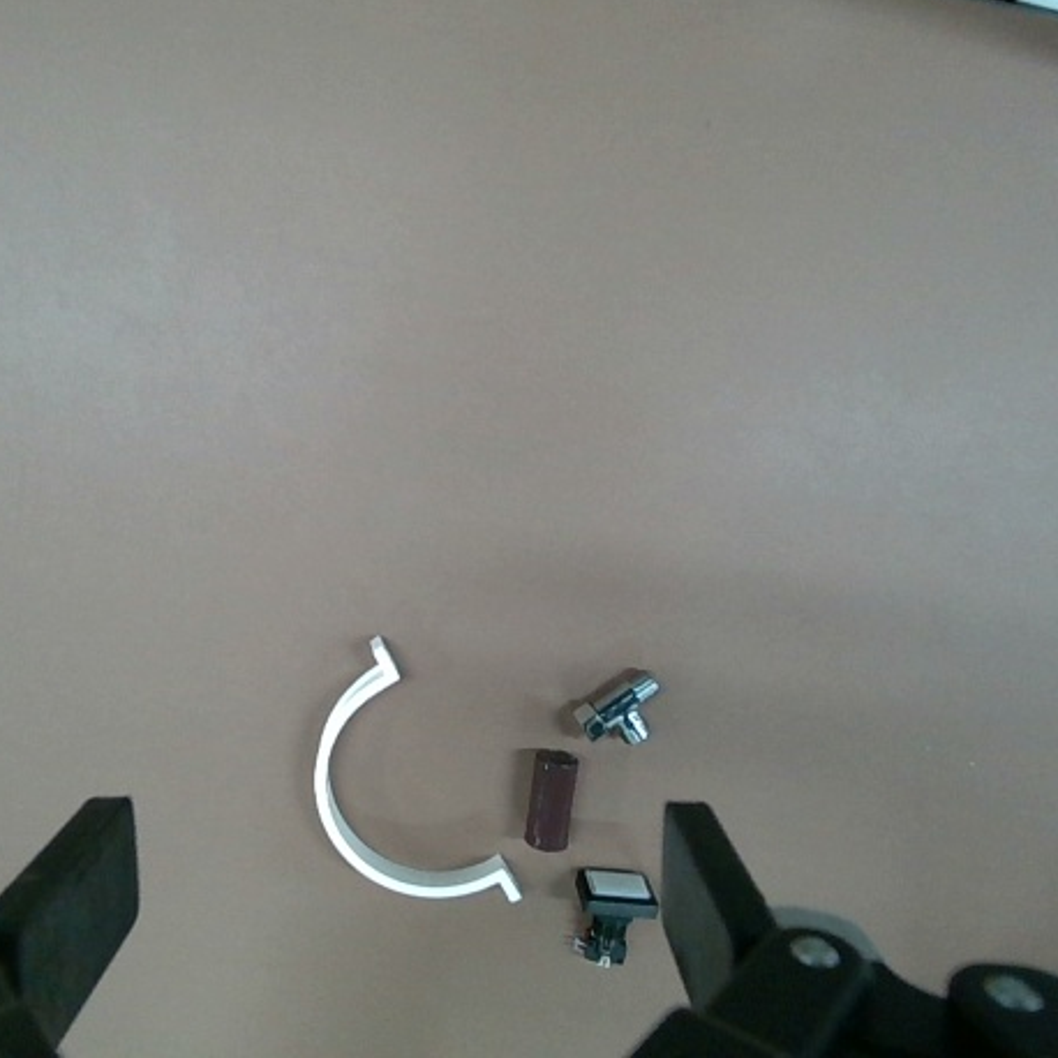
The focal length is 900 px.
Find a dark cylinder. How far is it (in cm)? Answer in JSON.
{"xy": [553, 781], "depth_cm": 59.3}
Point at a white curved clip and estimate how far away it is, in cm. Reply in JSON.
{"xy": [486, 874], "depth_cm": 60.2}
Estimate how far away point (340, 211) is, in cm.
57.1
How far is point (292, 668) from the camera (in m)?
0.595
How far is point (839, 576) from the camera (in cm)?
62.1
